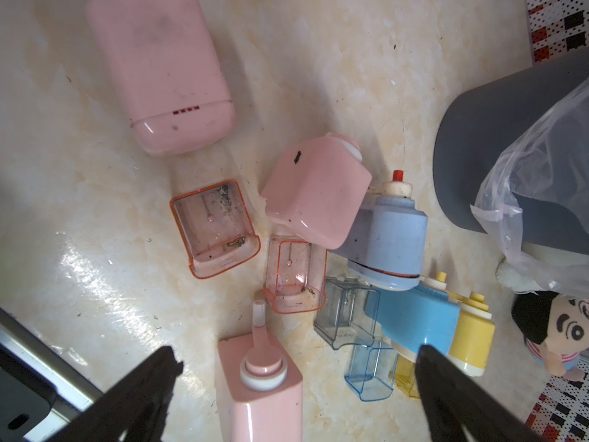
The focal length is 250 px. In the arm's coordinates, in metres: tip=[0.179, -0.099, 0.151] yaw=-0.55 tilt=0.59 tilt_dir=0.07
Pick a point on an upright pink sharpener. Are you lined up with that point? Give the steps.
Upright pink sharpener: at (260, 398)
Where the gripper would land: (217, 259)
Error right in the picture ≈ 0.010 m
Error up in the picture ≈ -0.074 m
Picture right, in the arm's axes = (cos(yaw), sin(yaw)) = (cos(-0.55), sin(-0.55)) = (0.853, -0.523)
Picture up, in the arm's axes = (-sin(yaw), cos(yaw)) = (0.523, 0.853)
Move = error right × picture right + error up × picture up = 0.010 × (0.853, -0.523) + (-0.074) × (0.523, 0.853) = (-0.030, -0.068) m
Target = tip + move = (0.179, -0.099) + (-0.030, -0.068) = (0.149, -0.167) m
Length of the move = √((-0.030)² + (-0.068)²) = 0.074 m
Lined up (within 0.02 m)? 0.074 ≥ 0.02, so no
